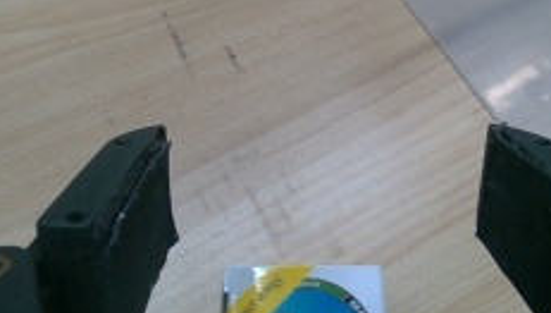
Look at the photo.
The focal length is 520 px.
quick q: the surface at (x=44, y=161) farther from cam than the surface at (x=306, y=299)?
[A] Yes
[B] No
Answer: A
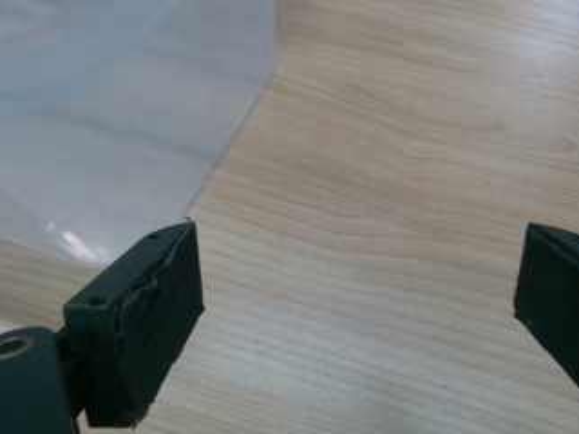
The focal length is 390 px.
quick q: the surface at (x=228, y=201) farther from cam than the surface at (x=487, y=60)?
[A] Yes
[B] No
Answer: B
